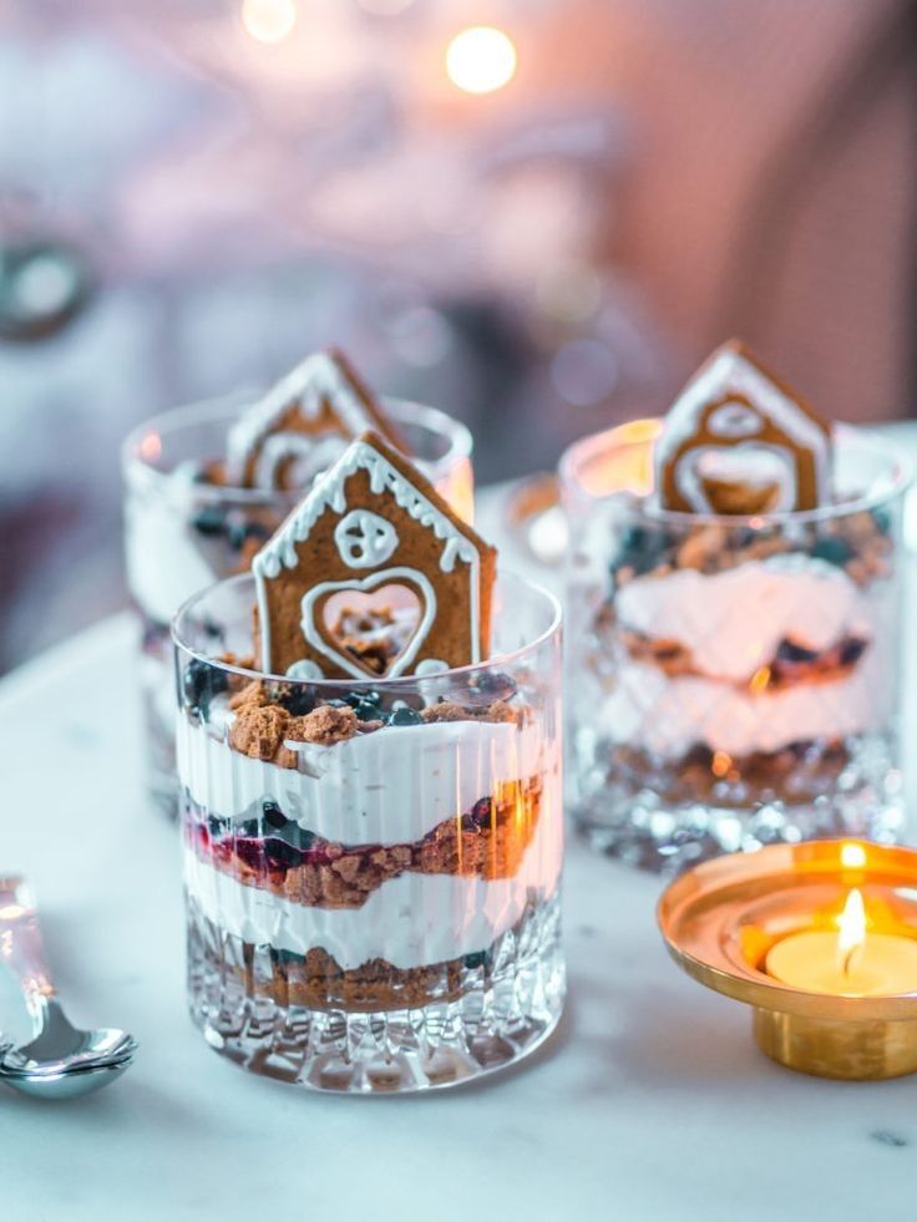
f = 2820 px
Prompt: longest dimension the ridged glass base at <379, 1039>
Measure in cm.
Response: 7.9

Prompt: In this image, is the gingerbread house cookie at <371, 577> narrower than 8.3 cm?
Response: Yes

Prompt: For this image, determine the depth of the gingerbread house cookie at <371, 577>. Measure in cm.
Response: 60.7

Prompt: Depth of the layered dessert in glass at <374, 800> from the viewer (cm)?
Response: 57.5

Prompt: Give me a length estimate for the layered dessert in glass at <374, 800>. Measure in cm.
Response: 13.7

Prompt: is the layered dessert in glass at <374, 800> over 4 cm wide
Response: Yes

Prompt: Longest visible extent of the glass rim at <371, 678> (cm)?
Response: 8.1

